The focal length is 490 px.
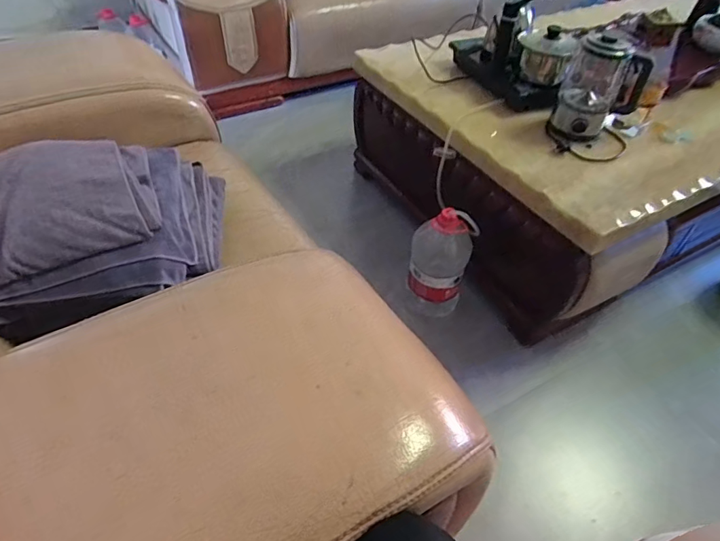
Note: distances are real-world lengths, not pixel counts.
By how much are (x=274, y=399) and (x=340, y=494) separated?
0.130 meters

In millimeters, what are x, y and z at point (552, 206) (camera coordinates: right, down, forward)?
(432, -144, 1094)

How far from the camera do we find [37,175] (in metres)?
0.794

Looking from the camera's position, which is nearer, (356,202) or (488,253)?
(488,253)

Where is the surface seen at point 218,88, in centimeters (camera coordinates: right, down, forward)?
(-62.3, -80.2, 214.3)

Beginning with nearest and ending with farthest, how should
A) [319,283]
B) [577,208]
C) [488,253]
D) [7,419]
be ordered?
[7,419] → [319,283] → [577,208] → [488,253]

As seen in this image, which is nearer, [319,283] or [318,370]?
[318,370]

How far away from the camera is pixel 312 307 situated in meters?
0.703

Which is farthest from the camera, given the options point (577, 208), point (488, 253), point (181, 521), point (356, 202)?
point (356, 202)

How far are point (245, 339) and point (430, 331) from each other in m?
0.929

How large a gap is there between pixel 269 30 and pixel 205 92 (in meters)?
0.392

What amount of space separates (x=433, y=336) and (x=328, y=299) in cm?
82.8

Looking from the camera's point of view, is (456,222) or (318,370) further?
(456,222)

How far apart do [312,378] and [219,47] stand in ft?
5.995

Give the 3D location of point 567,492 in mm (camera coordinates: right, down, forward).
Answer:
(506, 541, 1188)

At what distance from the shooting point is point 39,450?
1.706ft

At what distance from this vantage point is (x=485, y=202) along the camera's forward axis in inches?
53.70

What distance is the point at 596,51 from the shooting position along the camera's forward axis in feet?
4.067

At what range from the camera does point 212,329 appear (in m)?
0.629

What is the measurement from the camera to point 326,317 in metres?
0.692

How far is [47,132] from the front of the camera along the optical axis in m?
1.137

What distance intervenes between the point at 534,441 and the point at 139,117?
1.283m

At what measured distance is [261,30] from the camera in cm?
213.2
